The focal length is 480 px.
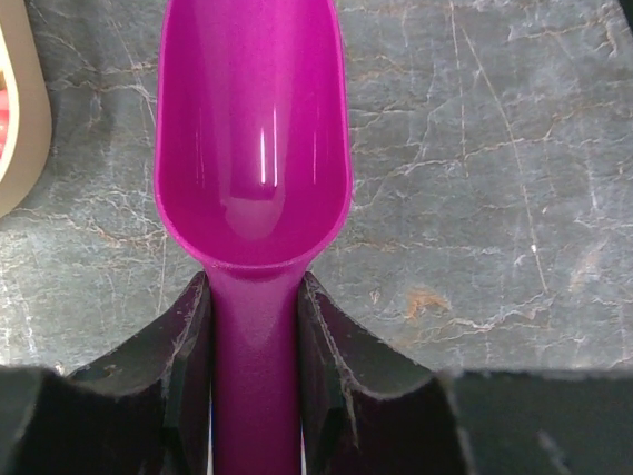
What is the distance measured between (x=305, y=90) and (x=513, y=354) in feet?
0.47

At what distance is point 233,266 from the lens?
0.12 meters

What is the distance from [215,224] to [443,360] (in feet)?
0.39

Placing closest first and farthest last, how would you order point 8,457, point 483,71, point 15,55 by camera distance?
point 8,457 → point 15,55 → point 483,71

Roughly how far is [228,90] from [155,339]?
9.5 cm

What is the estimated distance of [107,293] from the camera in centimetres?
16.9

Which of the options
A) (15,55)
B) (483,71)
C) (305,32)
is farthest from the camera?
(483,71)

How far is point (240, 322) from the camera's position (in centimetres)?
12.3

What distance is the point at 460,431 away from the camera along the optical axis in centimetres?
3.5

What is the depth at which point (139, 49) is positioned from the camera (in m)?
0.17

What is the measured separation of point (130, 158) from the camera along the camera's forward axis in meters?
0.17

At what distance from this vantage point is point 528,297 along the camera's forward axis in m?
0.21

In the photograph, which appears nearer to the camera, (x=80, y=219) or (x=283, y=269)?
(x=283, y=269)

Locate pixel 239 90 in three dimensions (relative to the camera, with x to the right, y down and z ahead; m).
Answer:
(-0.026, -0.049, 0.156)

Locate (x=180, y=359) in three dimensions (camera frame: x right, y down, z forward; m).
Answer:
(-0.023, 0.021, 0.080)

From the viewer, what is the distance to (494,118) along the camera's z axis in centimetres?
20.4

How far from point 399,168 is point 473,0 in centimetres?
7.4

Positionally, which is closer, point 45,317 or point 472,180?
point 45,317

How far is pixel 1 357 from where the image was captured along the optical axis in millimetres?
161

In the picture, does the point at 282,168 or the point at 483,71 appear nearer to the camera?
the point at 282,168

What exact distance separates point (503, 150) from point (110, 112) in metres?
0.16

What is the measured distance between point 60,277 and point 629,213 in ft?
0.78

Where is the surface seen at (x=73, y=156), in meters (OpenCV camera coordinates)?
(-0.087, -0.029, 0.163)
